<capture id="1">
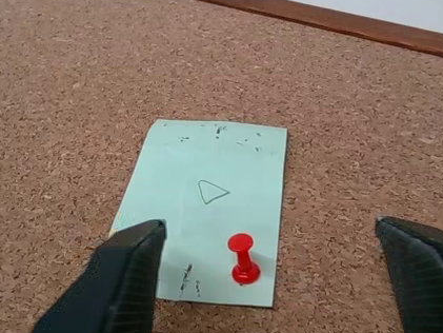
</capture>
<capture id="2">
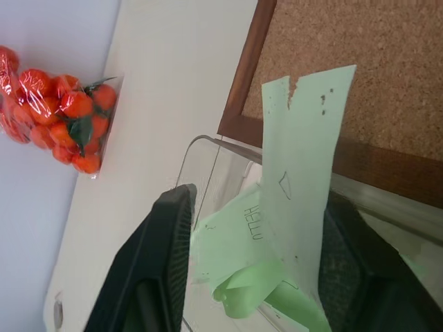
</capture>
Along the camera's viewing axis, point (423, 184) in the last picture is 11.1cm out.
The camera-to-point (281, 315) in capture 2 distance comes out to 14.1cm.
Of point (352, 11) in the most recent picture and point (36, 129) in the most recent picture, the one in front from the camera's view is point (352, 11) in the most recent picture.
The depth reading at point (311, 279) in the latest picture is 7.5cm.
